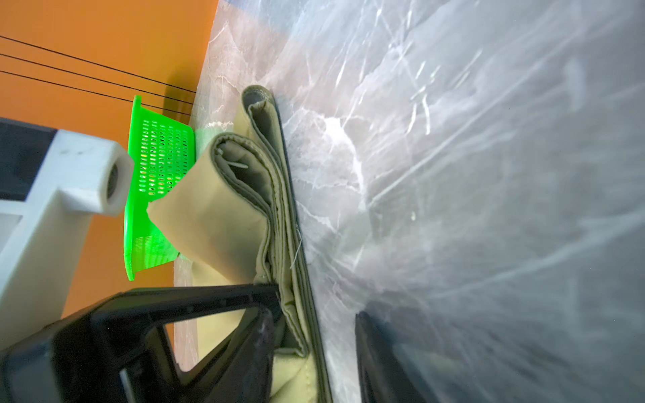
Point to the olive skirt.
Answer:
[227,216]

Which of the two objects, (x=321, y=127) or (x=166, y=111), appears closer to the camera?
(x=321, y=127)

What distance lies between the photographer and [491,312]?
6.2cm

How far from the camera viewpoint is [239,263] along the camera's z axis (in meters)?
0.154

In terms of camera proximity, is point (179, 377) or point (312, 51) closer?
point (179, 377)

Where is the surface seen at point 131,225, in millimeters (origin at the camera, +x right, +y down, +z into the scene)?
(-263, 41, 325)

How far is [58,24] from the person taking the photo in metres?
0.355

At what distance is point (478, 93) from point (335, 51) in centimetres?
7.8

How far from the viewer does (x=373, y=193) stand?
0.096 metres

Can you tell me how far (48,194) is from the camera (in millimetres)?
86

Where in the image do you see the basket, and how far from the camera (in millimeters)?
(157, 167), 371 millimeters

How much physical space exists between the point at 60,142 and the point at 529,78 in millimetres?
164

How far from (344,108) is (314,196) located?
4.7 centimetres

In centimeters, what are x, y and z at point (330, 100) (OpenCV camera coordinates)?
(0.8, -4.7, 12.1)

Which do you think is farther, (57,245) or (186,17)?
(186,17)

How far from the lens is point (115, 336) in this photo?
8.6 centimetres

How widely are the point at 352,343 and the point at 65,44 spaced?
1.963 ft

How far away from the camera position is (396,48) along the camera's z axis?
0.090 meters

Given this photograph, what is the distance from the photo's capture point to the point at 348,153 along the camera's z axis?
0.109 m
